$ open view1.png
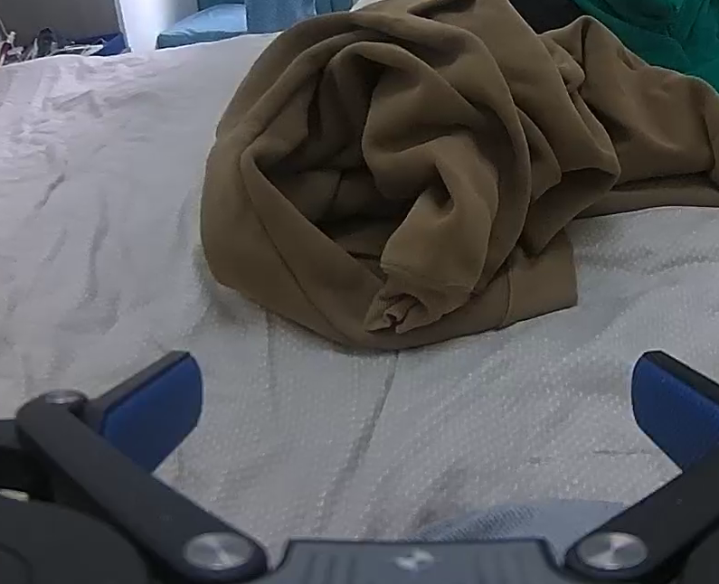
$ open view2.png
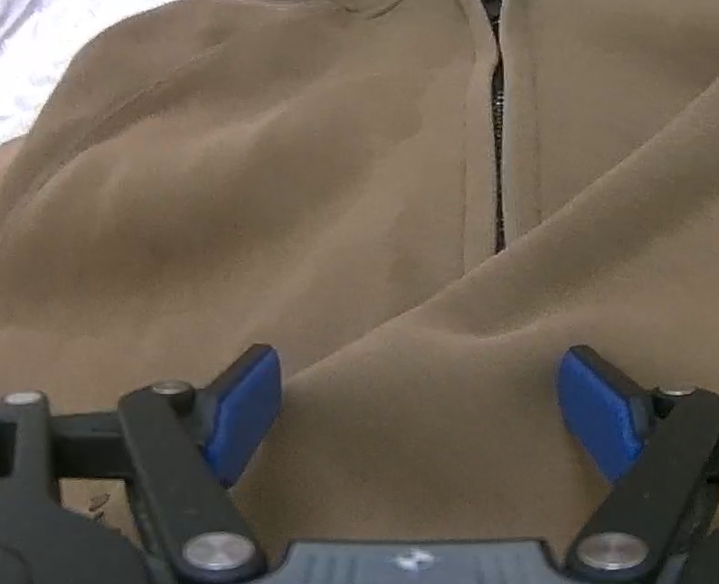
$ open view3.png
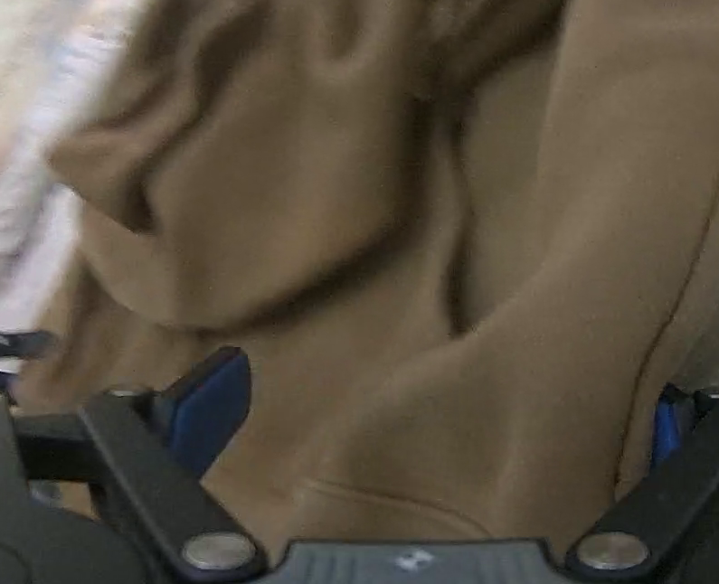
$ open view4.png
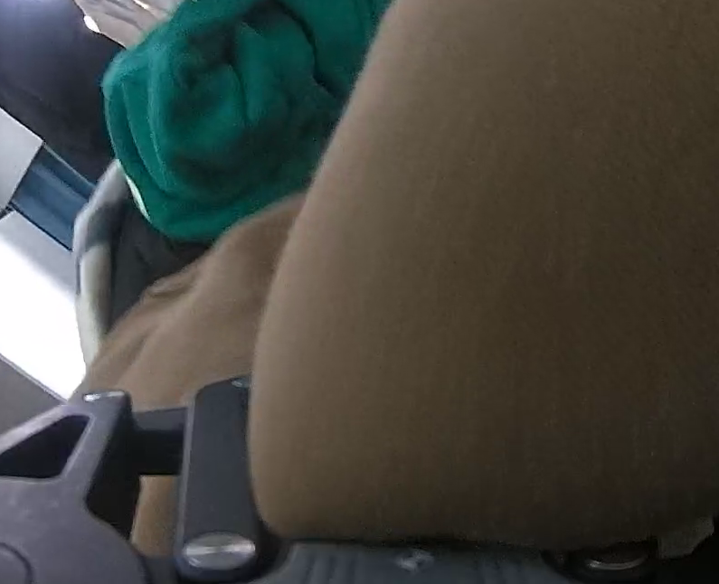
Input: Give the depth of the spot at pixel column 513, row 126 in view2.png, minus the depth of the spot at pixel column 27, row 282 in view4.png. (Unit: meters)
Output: -1.781
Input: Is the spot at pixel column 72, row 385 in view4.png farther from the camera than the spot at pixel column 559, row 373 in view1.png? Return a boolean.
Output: True
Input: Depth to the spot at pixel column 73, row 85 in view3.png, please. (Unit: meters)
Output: 0.865
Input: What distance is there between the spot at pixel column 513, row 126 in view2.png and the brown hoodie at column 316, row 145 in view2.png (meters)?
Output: 0.084
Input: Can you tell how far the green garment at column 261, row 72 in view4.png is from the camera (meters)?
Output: 0.325
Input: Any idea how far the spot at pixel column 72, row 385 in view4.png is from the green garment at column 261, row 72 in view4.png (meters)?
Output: 1.708
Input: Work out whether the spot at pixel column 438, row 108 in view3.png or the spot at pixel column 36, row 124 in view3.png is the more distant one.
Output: spot at pixel column 36, row 124 in view3.png
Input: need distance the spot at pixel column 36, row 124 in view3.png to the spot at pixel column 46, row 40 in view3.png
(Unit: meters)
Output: 0.401
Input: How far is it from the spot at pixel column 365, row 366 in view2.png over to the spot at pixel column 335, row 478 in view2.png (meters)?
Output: 0.032
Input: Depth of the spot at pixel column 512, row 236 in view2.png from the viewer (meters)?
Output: 0.200
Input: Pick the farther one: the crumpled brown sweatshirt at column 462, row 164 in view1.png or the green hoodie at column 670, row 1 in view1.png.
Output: green hoodie
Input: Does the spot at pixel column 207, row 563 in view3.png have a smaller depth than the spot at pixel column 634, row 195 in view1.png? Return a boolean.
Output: True
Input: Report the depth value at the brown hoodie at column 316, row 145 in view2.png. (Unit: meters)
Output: 0.271
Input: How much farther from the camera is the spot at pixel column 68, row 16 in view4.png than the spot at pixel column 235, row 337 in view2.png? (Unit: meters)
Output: 1.081
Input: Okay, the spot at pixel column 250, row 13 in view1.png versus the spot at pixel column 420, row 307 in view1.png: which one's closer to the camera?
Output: spot at pixel column 420, row 307 in view1.png
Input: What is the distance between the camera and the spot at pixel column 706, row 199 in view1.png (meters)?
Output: 0.515
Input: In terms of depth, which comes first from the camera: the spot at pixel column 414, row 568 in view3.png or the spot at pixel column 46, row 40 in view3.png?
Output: spot at pixel column 414, row 568 in view3.png
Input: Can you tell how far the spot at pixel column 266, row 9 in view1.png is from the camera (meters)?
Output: 1.917
